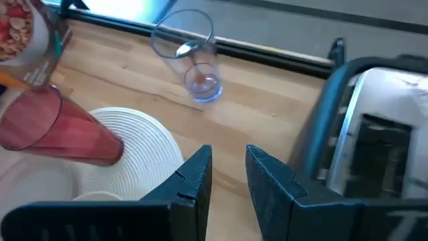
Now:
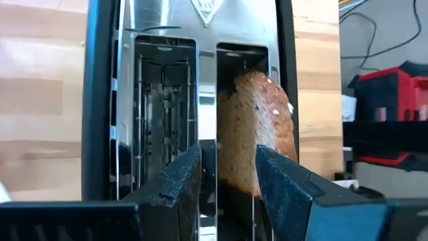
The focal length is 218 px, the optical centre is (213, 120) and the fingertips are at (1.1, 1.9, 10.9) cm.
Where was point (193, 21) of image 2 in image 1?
[413, 112]
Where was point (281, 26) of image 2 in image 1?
out of view
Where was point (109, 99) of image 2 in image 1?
[323, 151]
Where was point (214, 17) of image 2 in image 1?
out of view
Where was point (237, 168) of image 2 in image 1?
out of view
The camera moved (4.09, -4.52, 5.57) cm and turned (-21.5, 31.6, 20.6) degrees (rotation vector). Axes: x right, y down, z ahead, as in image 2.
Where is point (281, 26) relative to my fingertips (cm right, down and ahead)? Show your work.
Match in image 1: out of view, so can't triangulate
Depth ≈ 14.5 cm
Right of the camera = (x − centre x) × depth ÷ focal length = (281 − 213) × 14.5 ÷ 218 = 4.5 cm
Down from the camera = (y − centre y) × depth ÷ focal length = (26 − 120) × 14.5 ÷ 218 = -6.3 cm
From the fingertips = (right, down, depth) − fingertips = (4.5, -6.3, 14.5) − (1.1, 1.9, 10.9) = (3.4, -8.2, 3.6) cm
Between the fingers? no
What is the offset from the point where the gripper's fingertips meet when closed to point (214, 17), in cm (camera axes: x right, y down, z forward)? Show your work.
Match in image 1: out of view, so can't triangulate
Depth ≈ 12.6 cm
Right of the camera = (x − centre x) × depth ÷ focal length = (214 − 213) × 12.6 ÷ 218 = 0.1 cm
Down from the camera = (y − centre y) × depth ÷ focal length = (17 − 120) × 12.6 ÷ 218 = -6.0 cm
From the fingertips = (right, down, depth) − fingertips = (0.1, -6.0, 12.6) − (1.1, 1.9, 10.9) = (-1.0, -7.9, 1.7) cm
Between the fingers? no
